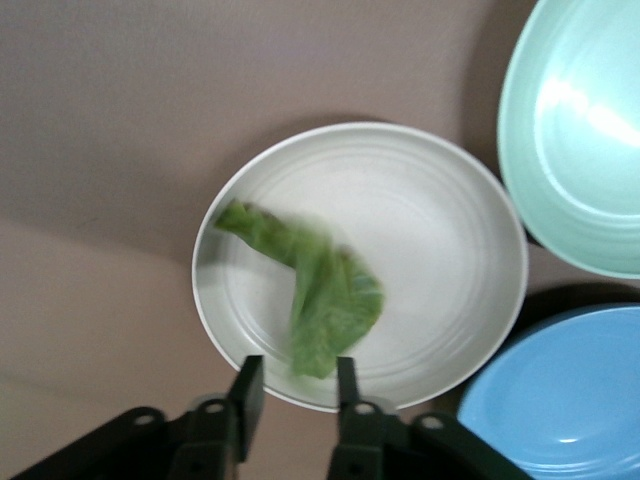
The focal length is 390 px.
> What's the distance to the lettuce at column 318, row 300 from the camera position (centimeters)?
22.9 centimeters
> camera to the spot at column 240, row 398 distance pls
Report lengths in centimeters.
12.5 centimeters
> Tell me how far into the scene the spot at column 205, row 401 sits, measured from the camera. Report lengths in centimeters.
12.0 centimeters
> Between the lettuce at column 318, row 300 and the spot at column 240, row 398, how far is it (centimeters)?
10.8 centimeters
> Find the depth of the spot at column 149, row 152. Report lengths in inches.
8.9 inches
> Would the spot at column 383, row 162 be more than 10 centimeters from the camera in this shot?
Yes
